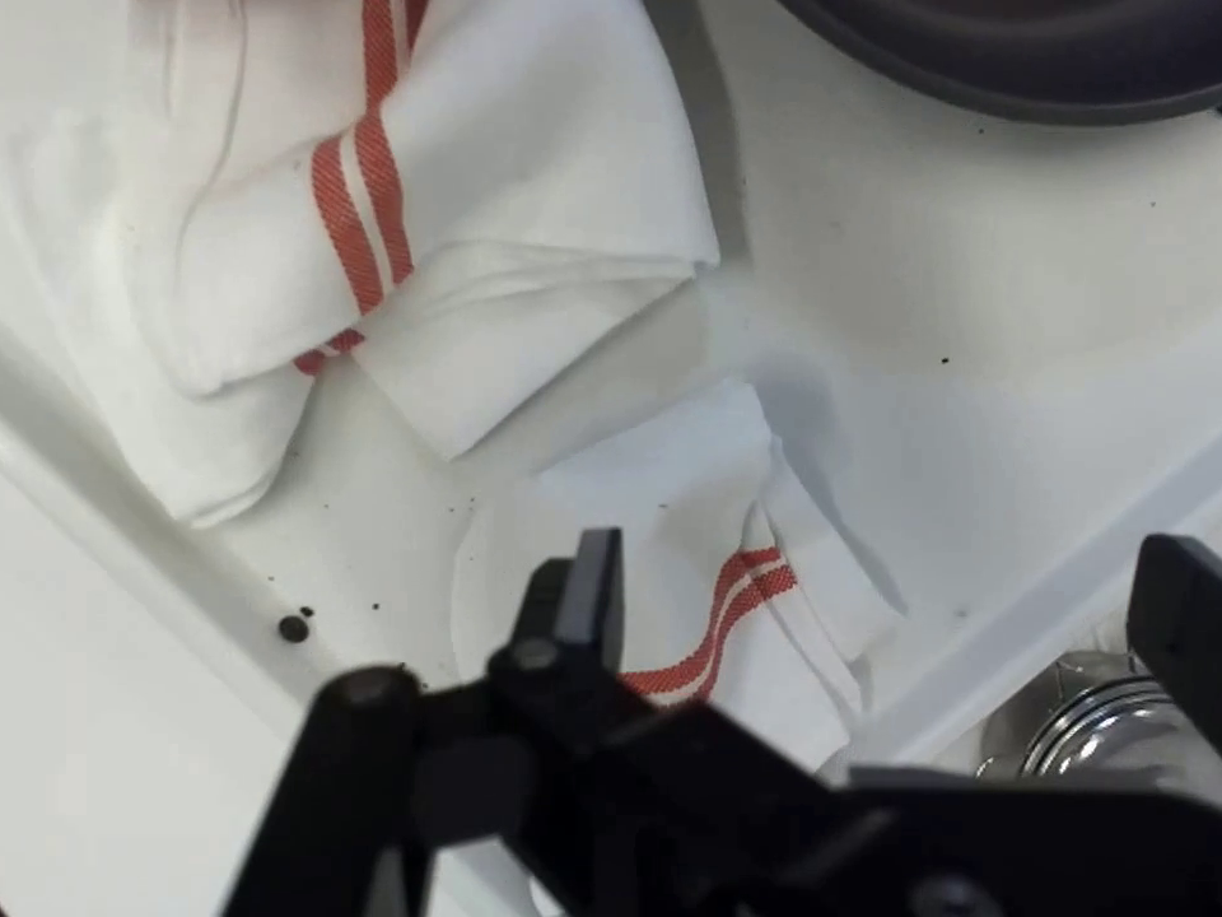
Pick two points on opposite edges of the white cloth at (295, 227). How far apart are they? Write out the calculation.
True span ~ 20.6 cm
Edges: (50, 294), (685, 121)
Span in the image = sqrt((685 - 50)**2 + (294 - 121)**2) = 658 px
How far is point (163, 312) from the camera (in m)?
0.265
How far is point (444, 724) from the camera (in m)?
0.110
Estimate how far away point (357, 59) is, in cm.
29.6
